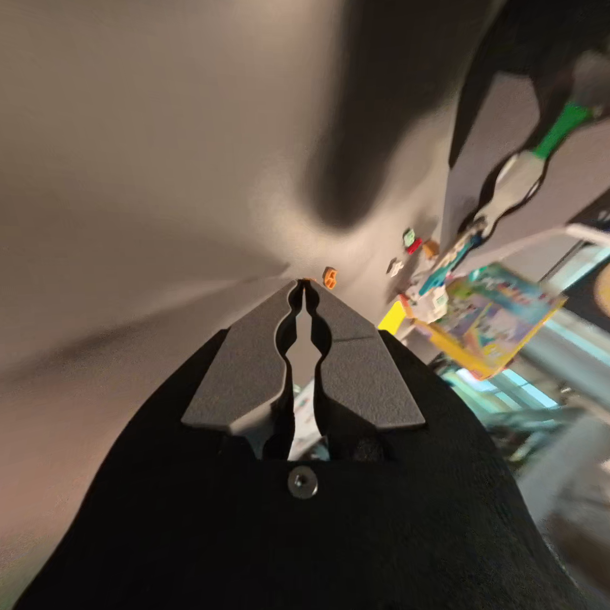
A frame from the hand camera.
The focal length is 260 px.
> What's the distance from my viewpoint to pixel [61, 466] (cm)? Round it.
14 cm
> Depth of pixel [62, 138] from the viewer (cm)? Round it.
6 cm
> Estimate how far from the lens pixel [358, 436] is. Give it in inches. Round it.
3 in
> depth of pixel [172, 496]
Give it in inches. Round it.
2 in
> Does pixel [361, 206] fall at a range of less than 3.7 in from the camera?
nope
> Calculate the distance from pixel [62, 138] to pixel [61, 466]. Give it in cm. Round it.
16 cm
